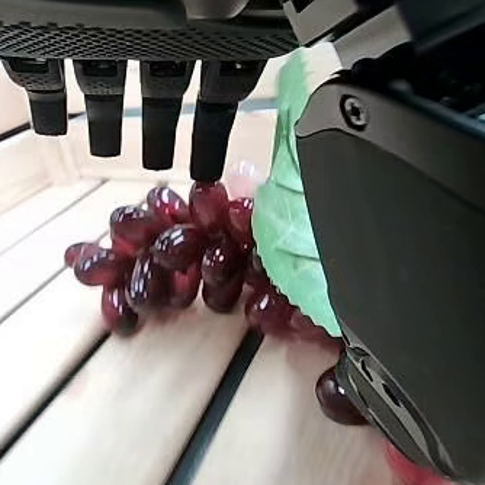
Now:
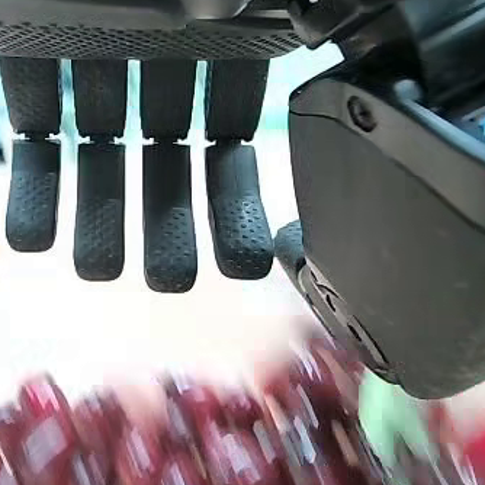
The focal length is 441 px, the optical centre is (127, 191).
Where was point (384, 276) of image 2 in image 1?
on the gripper
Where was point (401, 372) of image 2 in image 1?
on the gripper
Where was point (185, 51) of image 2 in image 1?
on the gripper
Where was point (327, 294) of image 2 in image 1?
on the gripper
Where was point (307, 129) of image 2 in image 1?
on the gripper
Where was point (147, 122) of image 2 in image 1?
on the gripper
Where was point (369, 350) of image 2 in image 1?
on the gripper
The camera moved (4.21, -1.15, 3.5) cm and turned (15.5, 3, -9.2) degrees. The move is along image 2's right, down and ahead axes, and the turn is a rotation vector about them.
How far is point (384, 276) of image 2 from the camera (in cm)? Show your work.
Same point in image 1: it moves with the camera, so can't triangulate
Estimated depth ≈ 7.6 cm
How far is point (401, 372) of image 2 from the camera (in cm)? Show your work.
Same point in image 1: it moves with the camera, so can't triangulate
Estimated depth ≈ 8.4 cm
